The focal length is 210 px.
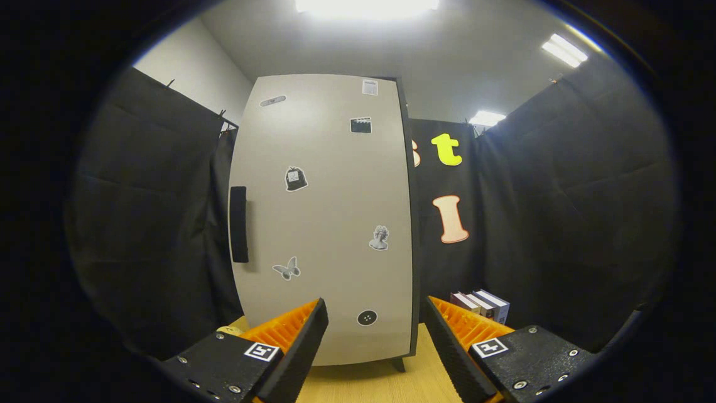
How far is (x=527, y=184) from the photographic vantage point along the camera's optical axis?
0.78m

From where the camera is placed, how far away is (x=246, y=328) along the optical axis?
1.994 ft

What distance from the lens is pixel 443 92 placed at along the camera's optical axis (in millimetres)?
2263

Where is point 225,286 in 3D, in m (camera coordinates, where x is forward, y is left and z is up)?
(0.831, 0.713, -0.488)

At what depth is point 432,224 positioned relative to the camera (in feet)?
3.58

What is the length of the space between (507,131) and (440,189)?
0.61 meters

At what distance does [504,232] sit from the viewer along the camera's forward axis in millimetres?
928

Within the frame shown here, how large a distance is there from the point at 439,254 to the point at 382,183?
0.87m

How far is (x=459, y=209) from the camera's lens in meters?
1.10

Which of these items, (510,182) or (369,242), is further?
(510,182)

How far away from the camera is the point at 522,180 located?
82.5 cm

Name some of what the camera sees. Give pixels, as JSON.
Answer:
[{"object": "wooden tabletop", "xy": [372, 395]}, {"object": "closed cabinet door", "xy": [322, 219]}]

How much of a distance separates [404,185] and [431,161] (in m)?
1.00

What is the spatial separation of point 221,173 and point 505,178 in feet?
5.48

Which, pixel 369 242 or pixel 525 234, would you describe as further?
pixel 525 234

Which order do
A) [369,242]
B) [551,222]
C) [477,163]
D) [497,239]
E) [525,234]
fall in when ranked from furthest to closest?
[477,163]
[497,239]
[525,234]
[551,222]
[369,242]

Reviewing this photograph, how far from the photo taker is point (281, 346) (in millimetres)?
75

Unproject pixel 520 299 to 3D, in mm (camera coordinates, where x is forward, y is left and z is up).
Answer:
(676, -817, -560)
